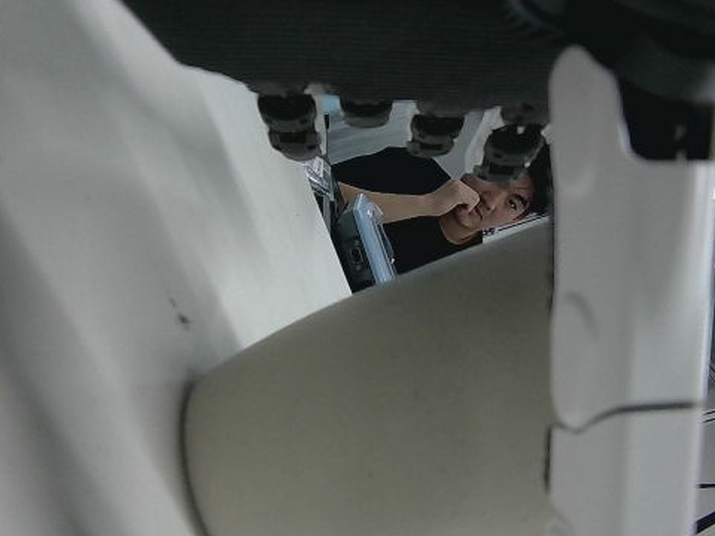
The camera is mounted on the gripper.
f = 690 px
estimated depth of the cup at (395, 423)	14.3 cm
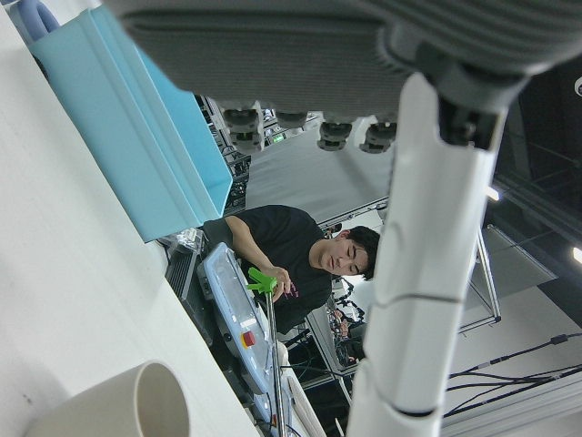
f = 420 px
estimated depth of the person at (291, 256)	156.6 cm
